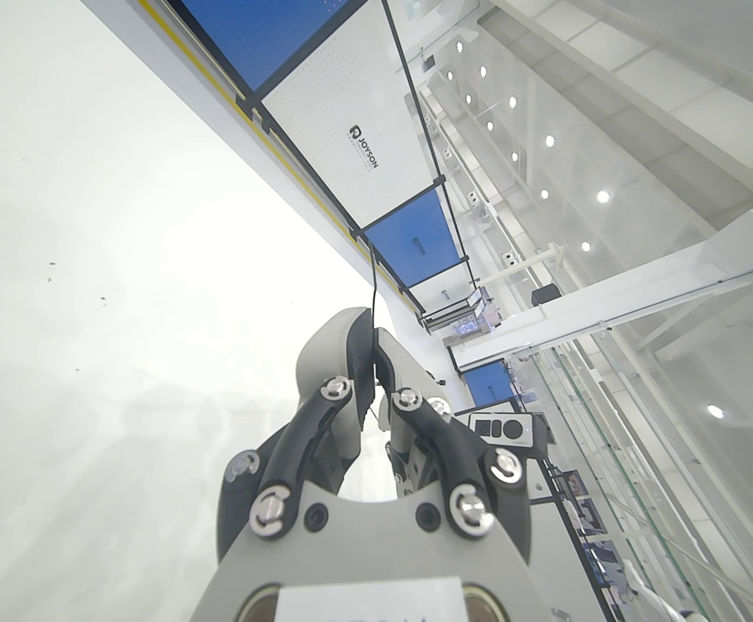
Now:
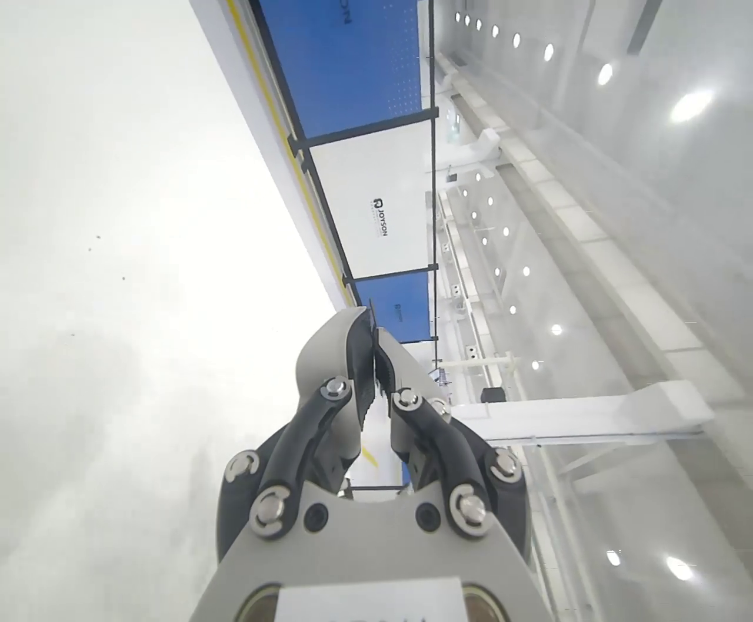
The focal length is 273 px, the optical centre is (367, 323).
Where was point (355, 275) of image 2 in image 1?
[361, 225]
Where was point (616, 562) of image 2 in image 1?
[720, 414]
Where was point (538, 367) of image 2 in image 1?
[590, 247]
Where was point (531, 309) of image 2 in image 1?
[566, 184]
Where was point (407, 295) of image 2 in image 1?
[422, 224]
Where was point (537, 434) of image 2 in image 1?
[605, 318]
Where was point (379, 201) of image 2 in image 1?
[356, 129]
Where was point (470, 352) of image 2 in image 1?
[508, 259]
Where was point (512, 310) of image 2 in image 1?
[543, 194]
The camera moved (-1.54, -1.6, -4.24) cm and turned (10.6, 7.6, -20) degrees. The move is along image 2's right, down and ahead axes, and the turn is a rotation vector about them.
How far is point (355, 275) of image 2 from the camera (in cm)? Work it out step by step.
Match in image 1: (361, 225)
Lens distortion: small
Without the rotation = (361, 225) rotated by (-10.6, -7.6, 20) degrees = (350, 275)
Parallax in x = 350 - 355 = -5 px, too small to triangulate
Estimated depth ≈ 270.2 cm
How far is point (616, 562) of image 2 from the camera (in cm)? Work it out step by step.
Match in image 1: (720, 414)
Lens distortion: too large to triangulate
Estimated depth ≈ 267.3 cm
